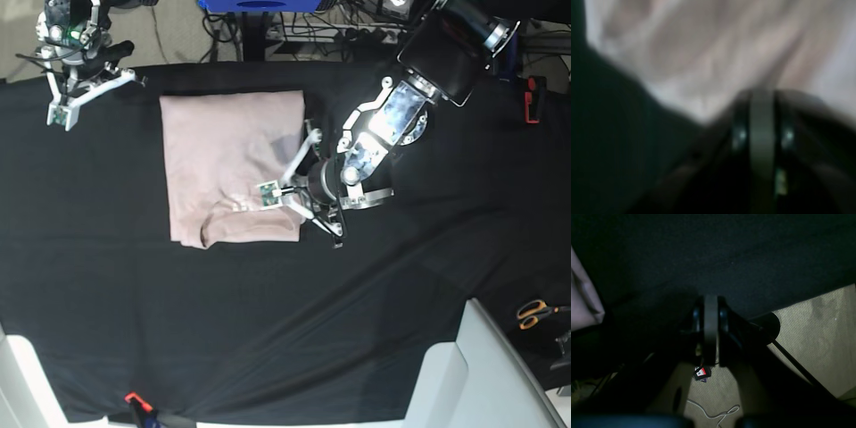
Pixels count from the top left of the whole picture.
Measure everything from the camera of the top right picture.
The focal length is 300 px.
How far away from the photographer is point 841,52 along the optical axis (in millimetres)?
105

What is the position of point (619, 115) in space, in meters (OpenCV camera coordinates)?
(-0.052, 0.005, 0.178)

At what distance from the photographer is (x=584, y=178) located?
220mm

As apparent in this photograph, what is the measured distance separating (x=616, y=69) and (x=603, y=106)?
28mm

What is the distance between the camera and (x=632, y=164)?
0.189m

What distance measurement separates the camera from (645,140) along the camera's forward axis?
17.6cm

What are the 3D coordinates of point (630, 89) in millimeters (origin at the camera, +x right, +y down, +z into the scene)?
(-43, -9, 166)

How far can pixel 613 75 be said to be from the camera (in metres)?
0.167

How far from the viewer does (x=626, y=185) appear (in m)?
0.201

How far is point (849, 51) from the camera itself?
104 millimetres

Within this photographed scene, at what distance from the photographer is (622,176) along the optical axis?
0.199 m

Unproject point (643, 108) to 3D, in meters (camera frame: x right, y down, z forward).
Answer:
(-0.036, 0.001, 0.166)

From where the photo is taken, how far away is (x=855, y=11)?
0.322 ft

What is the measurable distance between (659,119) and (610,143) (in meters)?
0.046
